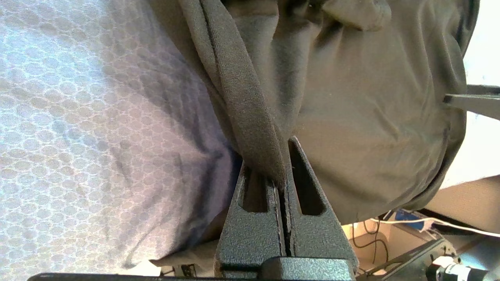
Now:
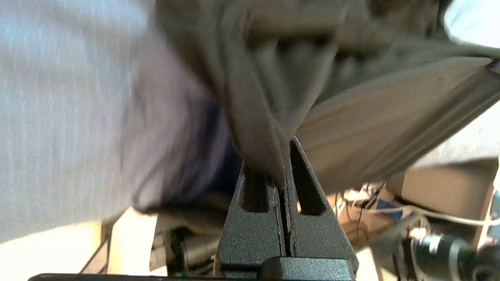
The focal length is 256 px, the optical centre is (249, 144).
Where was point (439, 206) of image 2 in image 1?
[466, 219]
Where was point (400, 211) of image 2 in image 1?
[421, 222]
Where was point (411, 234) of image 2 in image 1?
[435, 262]
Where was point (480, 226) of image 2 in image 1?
out of view
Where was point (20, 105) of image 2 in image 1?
out of view
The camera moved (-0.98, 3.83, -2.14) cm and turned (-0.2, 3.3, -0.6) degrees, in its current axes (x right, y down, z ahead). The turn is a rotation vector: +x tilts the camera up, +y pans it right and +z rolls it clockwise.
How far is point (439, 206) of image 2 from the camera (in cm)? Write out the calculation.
In image 1: (466, 219)
Lens distortion: small
With the camera's turn undone = (466, 219) rotated by (0.2, -3.3, 0.6) degrees = (441, 217)
Parallax in y = 217 − 206 = 11 px
Pixels from centre = 217 − 144 = 73 px
Depth = (focal length × move down − pixels from centre × move ahead) ÷ parallax = (256 × 3.83 − 73 × (-2.14)) ÷ 11 = (980.48 − (-156.22)) ÷ 11 = 1136.7 ÷ 11 = 103.3 cm
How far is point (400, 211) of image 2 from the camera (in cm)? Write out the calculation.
In image 1: (421, 222)
Lens distortion: small
With the camera's turn undone = (421, 222) rotated by (0.2, -3.3, 0.6) degrees = (399, 220)
Parallax in y = 220 − 211 = 9 px, too small to triangulate
Depth ≈ 117.1 cm
